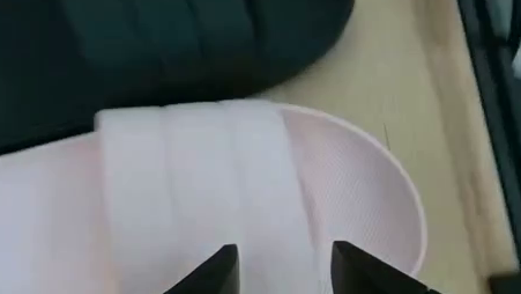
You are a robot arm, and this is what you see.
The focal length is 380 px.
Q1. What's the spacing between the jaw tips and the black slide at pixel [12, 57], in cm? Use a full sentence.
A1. Measured at the fingertips, my distance to the black slide at pixel [12, 57] is 16.5 cm.

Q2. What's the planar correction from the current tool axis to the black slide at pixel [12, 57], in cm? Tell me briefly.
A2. It's 12.6 cm left and 5.7 cm up.

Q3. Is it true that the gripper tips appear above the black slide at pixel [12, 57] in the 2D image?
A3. No.

